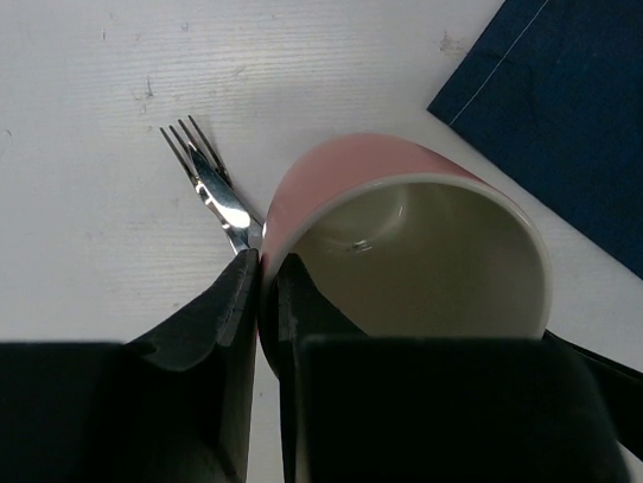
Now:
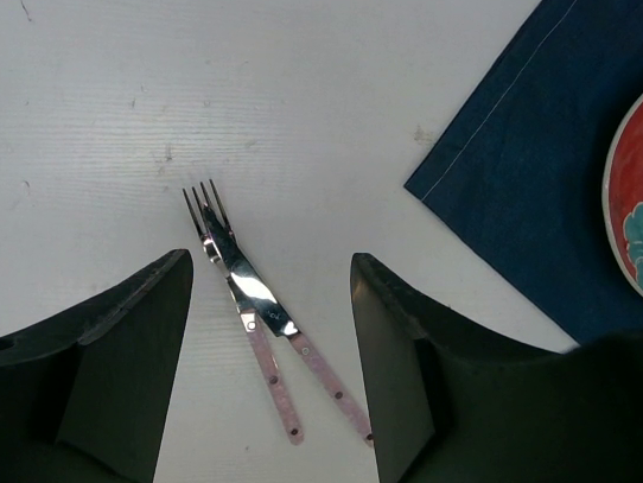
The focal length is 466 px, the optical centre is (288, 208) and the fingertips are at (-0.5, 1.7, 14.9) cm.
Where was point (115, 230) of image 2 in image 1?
[103, 176]
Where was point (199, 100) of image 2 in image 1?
[176, 23]
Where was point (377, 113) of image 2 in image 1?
[391, 20]
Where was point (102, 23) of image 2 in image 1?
out of view
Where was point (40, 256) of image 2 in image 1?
[33, 207]
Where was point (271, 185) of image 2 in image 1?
[265, 117]
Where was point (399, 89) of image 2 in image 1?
out of view
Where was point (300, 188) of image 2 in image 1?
[299, 118]
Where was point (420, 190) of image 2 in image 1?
[447, 113]
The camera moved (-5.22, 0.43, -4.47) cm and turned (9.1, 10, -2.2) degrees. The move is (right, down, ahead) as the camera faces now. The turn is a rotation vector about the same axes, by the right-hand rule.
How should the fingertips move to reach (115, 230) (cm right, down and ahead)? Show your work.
Match in image 1: (103, 176)
Lens distortion: small
Corrected for the turn = (103, 176) rotated by (-9.1, -10, 2.2) degrees = (1, 241)
Disparity in x = 1 − 115 = -114 px
Pixels from centre = 1 − 288 = -287 px
Depth = (focal length × move right − pixels from centre × move ahead) / disparity = (466 × (-5.22) − (-287) × (-4.47)) / (-114) = (-2432.52 − 1282.89) / (-114) = -3715.41 / (-114) = 32.6 cm
Right of the camera = (x − centre x) × depth / focal length = (115 − 288) × 32.6 / 466 = -12.1 cm
Down from the camera = (y − centre y) × depth / focal length = (230 − 208) × 32.6 / 466 = 1.5 cm
Offset = (right, down, depth) − fingertips = (-12.1, 1.5, 32.6) − (-0.5, 1.7, 14.9) = (-11.6, -0.2, 17.7) cm
Between the fingers? no
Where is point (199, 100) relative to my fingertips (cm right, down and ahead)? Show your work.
Match in image 1: (176, 23)
Lens distortion: small
Corrected for the turn = (176, 23) rotated by (-9.1, -10, 2.2) degrees = (99, 91)
Disparity in x = 99 − 199 = -100 px
Pixels from centre = 99 − 288 = -189 px
Depth = (focal length × move right − pixels from centre × move ahead) / disparity = (466 × (-5.22) − (-189) × (-4.47)) / (-100) = (-2432.52 − 844.83) / (-100) = -3277.35 / (-100) = 32.8 cm
Right of the camera = (x − centre x) × depth / focal length = (199 − 288) × 32.8 / 466 = -6.3 cm
Down from the camera = (y − centre y) × depth / focal length = (100 − 208) × 32.8 / 466 = -7.6 cm
Offset = (right, down, depth) − fingertips = (-6.3, -7.6, 32.8) − (-0.5, 1.7, 14.9) = (-5.8, -9.3, 17.9) cm
Between the fingers? no
